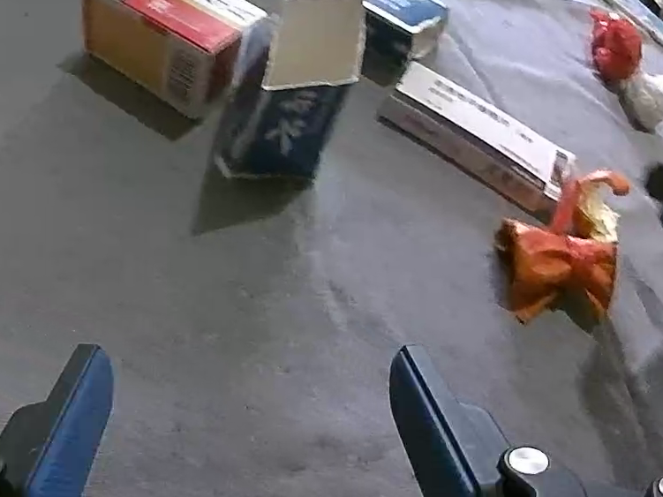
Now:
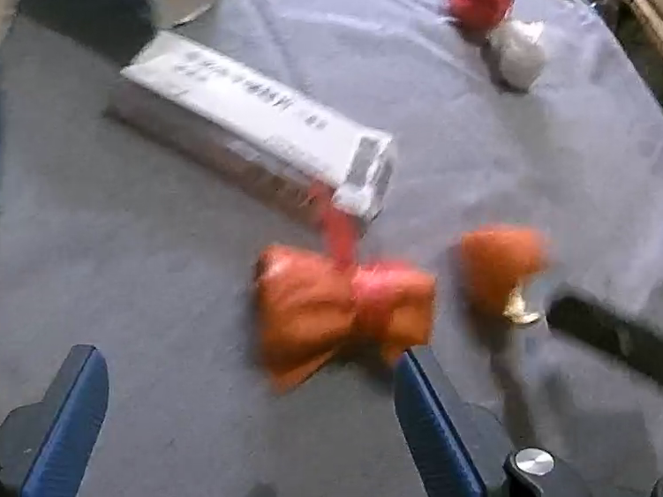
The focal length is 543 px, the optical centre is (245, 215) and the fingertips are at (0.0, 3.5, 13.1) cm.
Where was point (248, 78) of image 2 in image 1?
[478, 102]
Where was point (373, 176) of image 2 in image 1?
[566, 180]
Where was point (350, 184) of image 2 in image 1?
[553, 183]
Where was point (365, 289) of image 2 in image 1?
[577, 248]
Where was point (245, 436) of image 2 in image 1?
[500, 353]
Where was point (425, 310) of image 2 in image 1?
[611, 270]
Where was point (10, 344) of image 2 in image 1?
[336, 276]
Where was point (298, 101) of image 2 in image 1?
[513, 122]
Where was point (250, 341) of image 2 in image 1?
[498, 285]
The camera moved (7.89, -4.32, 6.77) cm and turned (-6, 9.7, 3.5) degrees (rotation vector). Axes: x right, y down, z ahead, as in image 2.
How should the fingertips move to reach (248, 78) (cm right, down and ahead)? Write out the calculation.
In image 1: (478, 102)
Lens distortion: too large to triangulate
Depth ~ 23.4 cm
Right of the camera ~ 0.1 cm
Down from the camera ~ -6.1 cm
From the fingertips = (right, down, depth) - fingertips = (0.1, -6.1, 23.4) - (0.0, 3.5, 13.1) = (0.1, -9.6, 10.3) cm
Between the fingers? no
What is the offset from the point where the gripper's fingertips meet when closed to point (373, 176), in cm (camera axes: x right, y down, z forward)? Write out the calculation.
In image 1: (566, 180)
Lens distortion: too large to triangulate
Depth ~ 22.5 cm
Right of the camera = (x - centre x) * depth / focal length = (373 - 245) * 22.5 / 543 = 5.3 cm
Down from the camera = (y - centre y) * depth / focal length = (176 - 215) * 22.5 / 543 = -1.6 cm
From the fingertips = (right, down, depth) - fingertips = (5.3, -1.6, 22.5) - (0.0, 3.5, 13.1) = (5.3, -5.1, 9.4) cm
Between the fingers? no
